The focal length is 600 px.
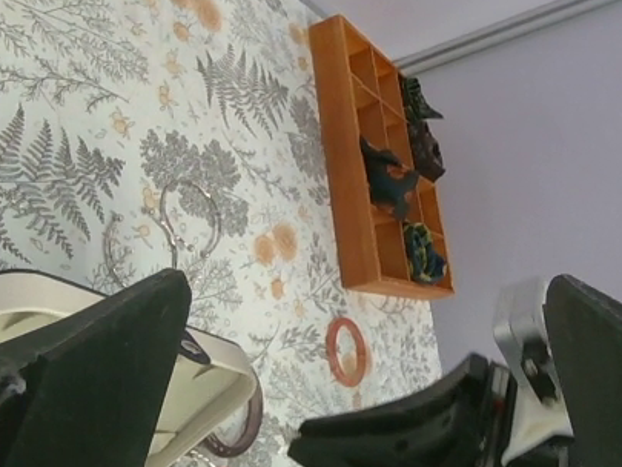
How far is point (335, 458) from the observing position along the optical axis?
0.33 m

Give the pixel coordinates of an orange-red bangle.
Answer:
(346, 351)

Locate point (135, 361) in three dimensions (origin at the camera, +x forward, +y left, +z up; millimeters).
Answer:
(124, 35, -25)

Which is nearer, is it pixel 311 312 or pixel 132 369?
pixel 132 369

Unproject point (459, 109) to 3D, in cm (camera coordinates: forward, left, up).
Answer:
(99.7, -25.5, 21.2)

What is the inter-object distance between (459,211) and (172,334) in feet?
2.87

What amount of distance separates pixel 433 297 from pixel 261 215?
0.37 metres

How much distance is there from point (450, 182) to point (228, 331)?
592mm

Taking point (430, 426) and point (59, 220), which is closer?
point (430, 426)

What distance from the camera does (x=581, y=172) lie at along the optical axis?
883 millimetres

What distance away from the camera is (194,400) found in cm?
34.2

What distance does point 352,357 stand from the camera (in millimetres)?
671

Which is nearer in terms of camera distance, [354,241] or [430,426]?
[430,426]

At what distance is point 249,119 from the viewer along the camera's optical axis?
23.90 inches

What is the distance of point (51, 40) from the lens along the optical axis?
42.1cm

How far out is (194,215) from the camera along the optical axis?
50.4cm

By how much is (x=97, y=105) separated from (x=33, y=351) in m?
0.38

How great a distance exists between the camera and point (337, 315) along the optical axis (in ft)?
2.19
